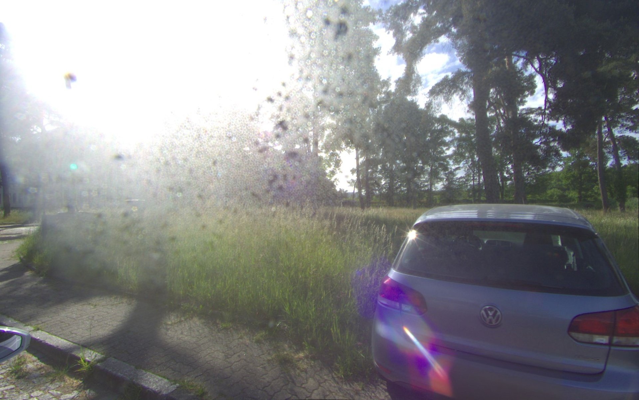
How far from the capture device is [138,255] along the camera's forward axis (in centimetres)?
614

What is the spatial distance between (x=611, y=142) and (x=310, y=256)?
5298cm

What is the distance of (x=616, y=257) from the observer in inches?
74.5

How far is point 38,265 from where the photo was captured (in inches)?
290

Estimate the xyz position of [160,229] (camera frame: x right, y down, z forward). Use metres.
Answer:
(-2.93, 0.41, 6.02)

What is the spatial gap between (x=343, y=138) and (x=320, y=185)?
4.57 meters

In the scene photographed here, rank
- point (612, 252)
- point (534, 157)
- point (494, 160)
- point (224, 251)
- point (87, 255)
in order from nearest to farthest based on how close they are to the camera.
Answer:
1. point (612, 252)
2. point (224, 251)
3. point (534, 157)
4. point (87, 255)
5. point (494, 160)

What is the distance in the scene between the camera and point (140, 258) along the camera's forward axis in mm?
5858

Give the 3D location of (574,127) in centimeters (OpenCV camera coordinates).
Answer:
(572, -169, 733)

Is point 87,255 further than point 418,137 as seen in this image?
No

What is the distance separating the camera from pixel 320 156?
76.1ft

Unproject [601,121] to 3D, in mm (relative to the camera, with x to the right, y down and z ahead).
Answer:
(5486, -1583, 6368)

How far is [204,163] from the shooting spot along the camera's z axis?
25.0 meters

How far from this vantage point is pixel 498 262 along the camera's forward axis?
3991 millimetres

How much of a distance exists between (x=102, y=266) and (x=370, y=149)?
53.7 feet

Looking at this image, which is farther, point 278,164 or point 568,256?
point 278,164

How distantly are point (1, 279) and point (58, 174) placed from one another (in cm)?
7078

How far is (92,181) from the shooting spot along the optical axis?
55.7 meters

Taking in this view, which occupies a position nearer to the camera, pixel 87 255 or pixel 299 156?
pixel 87 255

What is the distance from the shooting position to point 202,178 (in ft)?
93.3

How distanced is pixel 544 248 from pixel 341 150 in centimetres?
1834

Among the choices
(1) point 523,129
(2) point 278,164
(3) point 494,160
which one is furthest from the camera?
(2) point 278,164

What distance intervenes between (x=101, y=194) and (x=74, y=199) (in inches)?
351
